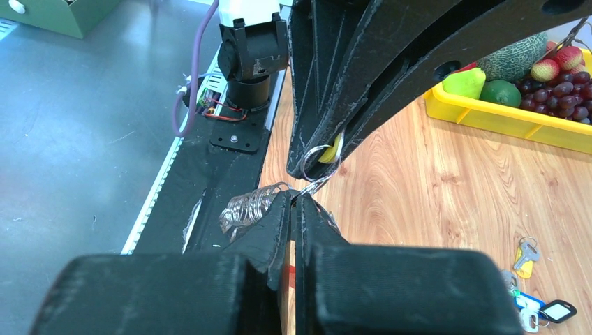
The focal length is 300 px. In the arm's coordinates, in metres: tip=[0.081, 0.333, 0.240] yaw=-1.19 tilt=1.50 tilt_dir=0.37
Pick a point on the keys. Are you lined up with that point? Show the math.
Keys: pixel (246, 205)
Spot straight below the gripper: (256, 298)
Error right in the image ≈ -0.017 m
Error up in the image ≈ 0.011 m
Image right, in the arm's axes = (cos(yaw), sin(yaw)) = (cos(-1.19), sin(-1.19)) = (0.372, -0.928)
Image up, in the arm's axes = (-sin(yaw), cos(yaw)) = (0.928, 0.372)
Move = error right · image right + error up · image up = -0.017 · (0.372, -0.928) + 0.011 · (0.928, 0.372) = (0.004, 0.020) m
Target = tip + move = (0.081, 0.333) + (0.004, 0.020) = (0.085, 0.353) m
Distance to move = √(0.004² + 0.020²) = 0.02040 m
Lined up (within 0.02 m)? 0.02040 ≥ 0.02, so no
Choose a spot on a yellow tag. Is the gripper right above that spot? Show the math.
Yellow tag: pixel (329, 152)
Spot straight below the gripper: (256, 298)
Error right in the image ≈ 0.017 m
Error up in the image ≈ 0.007 m
Image right, in the arm's axes = (cos(yaw), sin(yaw)) = (cos(-1.19), sin(-1.19)) = (0.372, -0.928)
Image up, in the arm's axes = (-sin(yaw), cos(yaw)) = (0.928, 0.372)
Move = error right · image right + error up · image up = 0.017 · (0.372, -0.928) + 0.007 · (0.928, 0.372) = (0.013, -0.013) m
Target = tip + move = (0.081, 0.333) + (0.013, -0.013) = (0.094, 0.320) m
Distance to move = √(0.013² + (-0.013)²) = 0.018 m
Lined up (within 0.02 m)? 0.018 < 0.02, so yes
